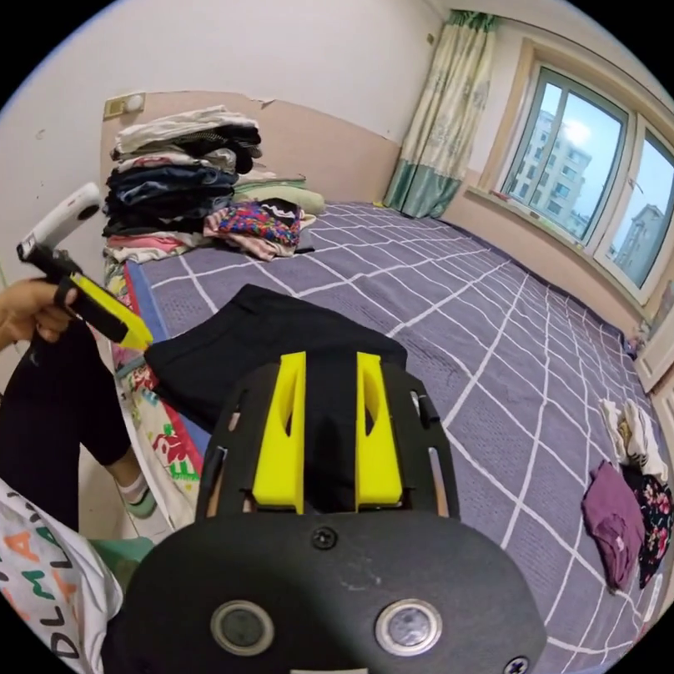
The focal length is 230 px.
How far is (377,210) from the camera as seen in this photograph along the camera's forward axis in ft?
6.051

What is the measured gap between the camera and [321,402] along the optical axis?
0.350 m

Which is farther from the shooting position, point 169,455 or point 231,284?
point 231,284

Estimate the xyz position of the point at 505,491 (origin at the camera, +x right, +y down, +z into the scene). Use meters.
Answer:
(0.311, 0.275, 0.300)

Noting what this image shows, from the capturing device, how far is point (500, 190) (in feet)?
5.766

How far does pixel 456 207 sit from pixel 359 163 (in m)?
1.018

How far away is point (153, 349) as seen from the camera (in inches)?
12.84

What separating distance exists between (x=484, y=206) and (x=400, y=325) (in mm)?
2065

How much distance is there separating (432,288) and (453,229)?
161.6 centimetres

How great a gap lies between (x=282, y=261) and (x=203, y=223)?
308 millimetres

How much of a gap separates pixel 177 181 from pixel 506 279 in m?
1.742

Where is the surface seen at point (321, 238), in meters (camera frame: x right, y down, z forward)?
(-0.066, -0.424, 0.962)

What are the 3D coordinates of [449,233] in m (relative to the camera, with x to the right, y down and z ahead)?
(0.977, -0.924, 1.835)

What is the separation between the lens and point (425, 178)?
1734mm

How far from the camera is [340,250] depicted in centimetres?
88.0

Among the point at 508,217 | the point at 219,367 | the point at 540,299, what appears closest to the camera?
the point at 219,367

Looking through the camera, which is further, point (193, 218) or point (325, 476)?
point (193, 218)

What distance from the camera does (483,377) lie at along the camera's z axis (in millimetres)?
518

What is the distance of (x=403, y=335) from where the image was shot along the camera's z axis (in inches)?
22.07

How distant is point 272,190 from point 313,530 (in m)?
1.233

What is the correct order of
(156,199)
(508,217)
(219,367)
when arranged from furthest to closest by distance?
(508,217), (156,199), (219,367)

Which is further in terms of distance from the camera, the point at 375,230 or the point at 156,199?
the point at 375,230

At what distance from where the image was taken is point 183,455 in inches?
9.98
